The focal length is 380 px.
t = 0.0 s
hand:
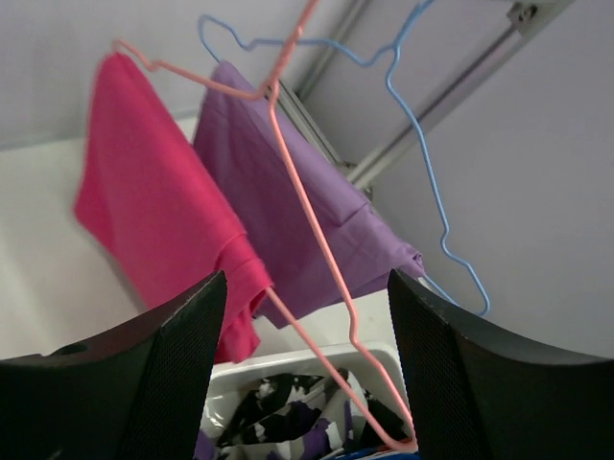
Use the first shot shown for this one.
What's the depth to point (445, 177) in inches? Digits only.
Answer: 28.9
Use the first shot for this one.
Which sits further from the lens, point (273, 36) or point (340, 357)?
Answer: point (273, 36)
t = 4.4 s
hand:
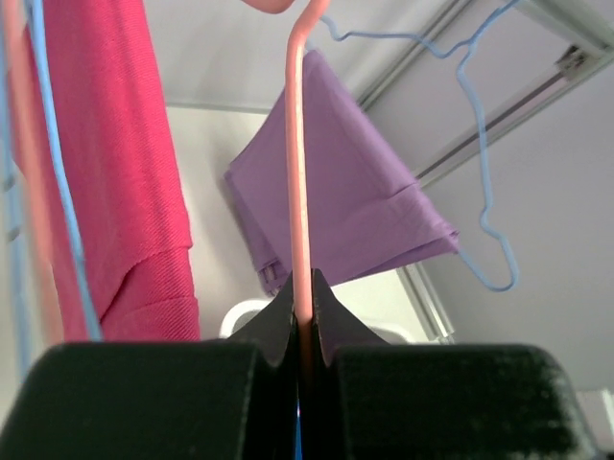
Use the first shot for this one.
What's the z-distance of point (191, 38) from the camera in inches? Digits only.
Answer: 23.1
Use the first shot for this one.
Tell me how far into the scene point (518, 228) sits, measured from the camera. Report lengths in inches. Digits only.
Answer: 26.6
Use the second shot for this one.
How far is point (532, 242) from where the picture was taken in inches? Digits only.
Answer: 28.0
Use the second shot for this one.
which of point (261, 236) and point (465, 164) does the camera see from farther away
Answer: point (465, 164)
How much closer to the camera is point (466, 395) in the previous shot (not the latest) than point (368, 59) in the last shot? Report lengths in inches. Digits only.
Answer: 29.9
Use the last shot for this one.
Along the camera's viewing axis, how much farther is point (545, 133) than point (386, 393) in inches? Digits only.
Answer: 24.8
